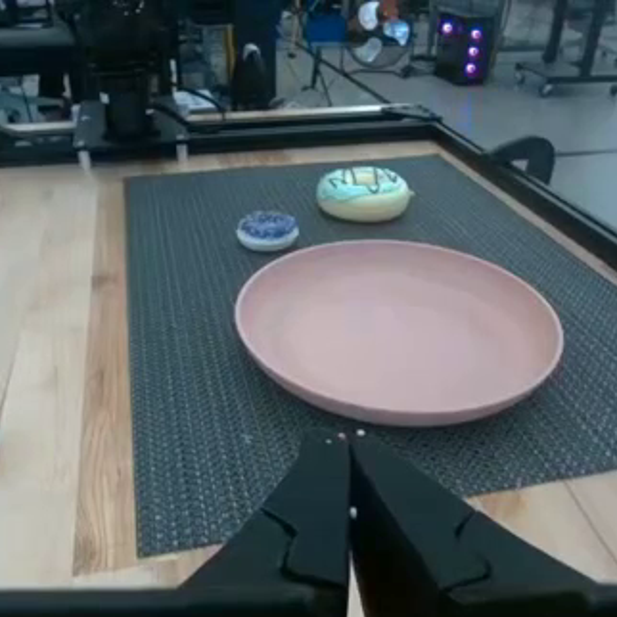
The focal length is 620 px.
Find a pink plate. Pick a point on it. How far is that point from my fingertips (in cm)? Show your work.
Where the fingertips would meet: pixel (346, 454), depth ≈ 10.9 cm
Pink plate: pixel (395, 328), depth ≈ 40.5 cm
Ahead = object depth − fingertip depth = 40.5 − 10.9 = 29.6 cm
Right of the fingertips ≈ 6.1 cm
Down from the fingertips ≈ -3.2 cm
Distance = √(ahead² + right² + down²) = √(29.6² + 6.1² + (-3.2)²) = 30.4 cm
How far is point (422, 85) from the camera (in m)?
3.72
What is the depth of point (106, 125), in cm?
70.0
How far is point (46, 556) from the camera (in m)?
0.27
